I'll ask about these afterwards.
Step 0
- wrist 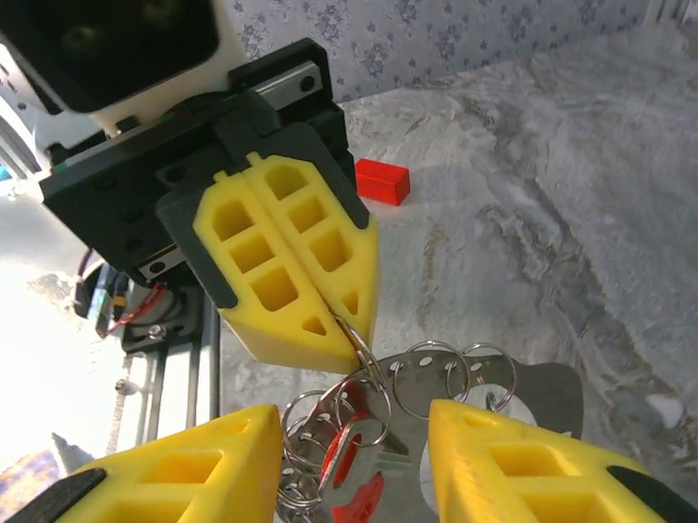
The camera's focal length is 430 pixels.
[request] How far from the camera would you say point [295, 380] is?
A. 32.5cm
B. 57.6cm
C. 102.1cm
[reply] A.
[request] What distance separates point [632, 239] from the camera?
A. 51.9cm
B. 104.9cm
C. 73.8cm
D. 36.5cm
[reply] D.
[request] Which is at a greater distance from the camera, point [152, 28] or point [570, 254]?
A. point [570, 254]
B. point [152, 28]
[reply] A.
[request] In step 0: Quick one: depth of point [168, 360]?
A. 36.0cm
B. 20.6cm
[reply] A.
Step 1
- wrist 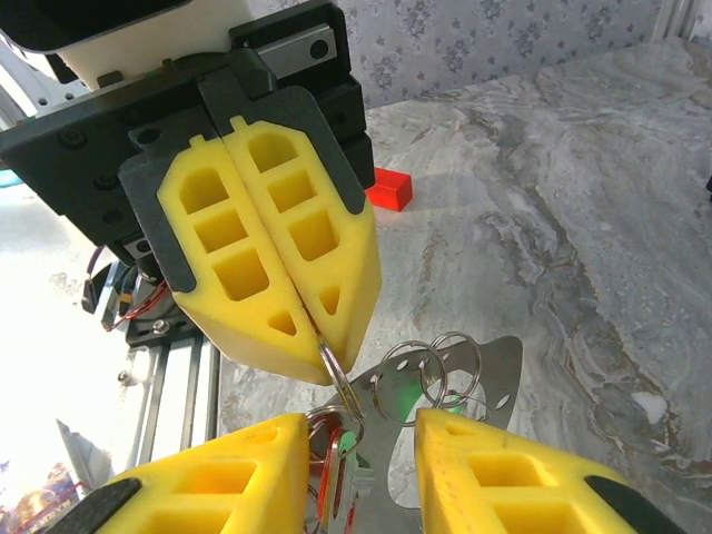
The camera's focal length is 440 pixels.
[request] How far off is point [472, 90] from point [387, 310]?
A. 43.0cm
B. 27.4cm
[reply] A.
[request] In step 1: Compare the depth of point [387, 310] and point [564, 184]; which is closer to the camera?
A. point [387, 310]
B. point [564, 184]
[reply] A.
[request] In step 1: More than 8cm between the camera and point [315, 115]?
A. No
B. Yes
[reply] B.
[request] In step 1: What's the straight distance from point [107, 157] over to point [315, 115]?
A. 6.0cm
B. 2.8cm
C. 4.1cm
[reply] A.
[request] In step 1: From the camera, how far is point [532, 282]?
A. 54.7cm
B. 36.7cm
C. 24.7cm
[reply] B.
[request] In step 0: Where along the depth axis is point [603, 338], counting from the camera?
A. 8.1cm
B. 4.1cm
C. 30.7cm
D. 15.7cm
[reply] C.
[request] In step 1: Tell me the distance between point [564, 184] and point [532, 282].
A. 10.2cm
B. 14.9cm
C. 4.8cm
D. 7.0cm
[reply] B.
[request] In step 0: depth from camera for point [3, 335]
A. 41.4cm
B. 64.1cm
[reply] A.
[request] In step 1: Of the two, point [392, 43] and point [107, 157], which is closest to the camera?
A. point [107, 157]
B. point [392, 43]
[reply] A.
